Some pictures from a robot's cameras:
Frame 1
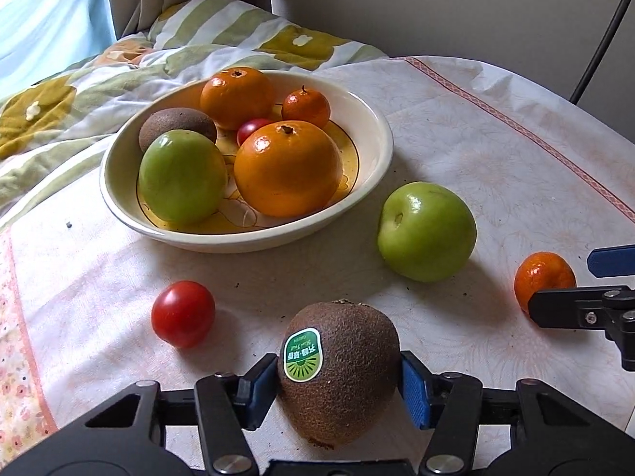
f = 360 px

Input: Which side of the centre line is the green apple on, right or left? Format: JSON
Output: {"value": "right"}
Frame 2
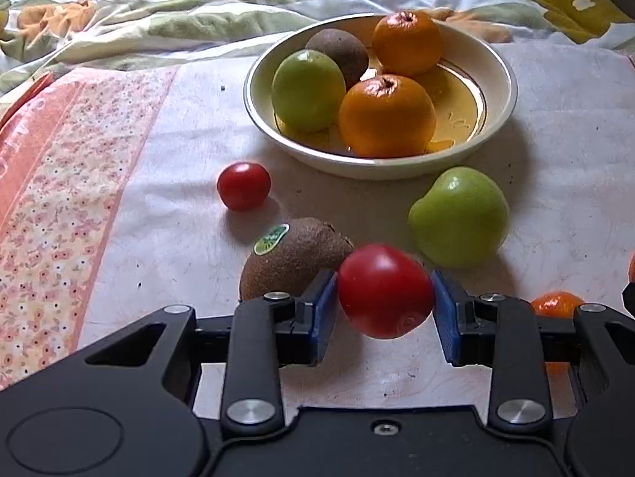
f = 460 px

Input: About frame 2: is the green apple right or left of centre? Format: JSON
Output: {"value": "right"}
